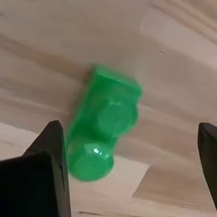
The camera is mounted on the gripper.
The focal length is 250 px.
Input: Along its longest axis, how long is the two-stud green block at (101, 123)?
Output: 0.070m
